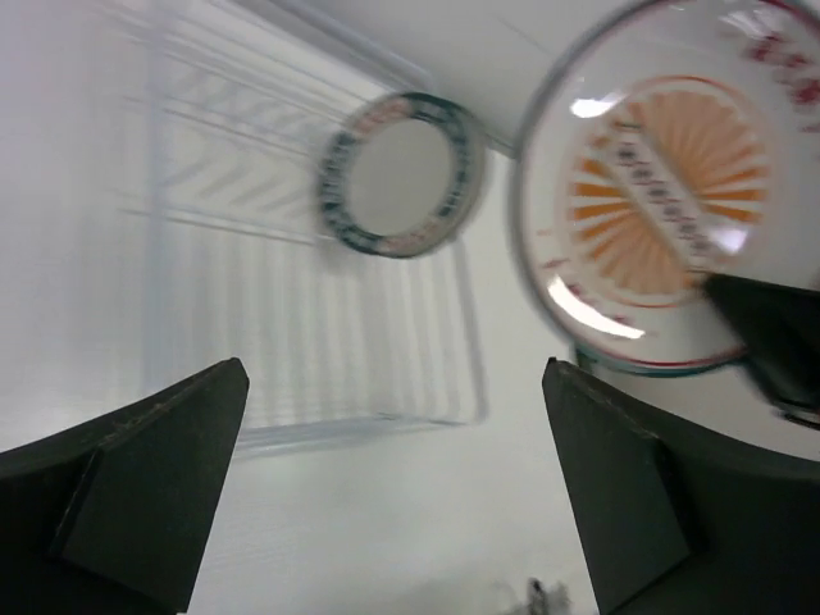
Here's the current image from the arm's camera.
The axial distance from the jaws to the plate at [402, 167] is 14.8 in.
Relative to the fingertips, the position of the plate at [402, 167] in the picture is higher.
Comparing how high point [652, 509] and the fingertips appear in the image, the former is lower.
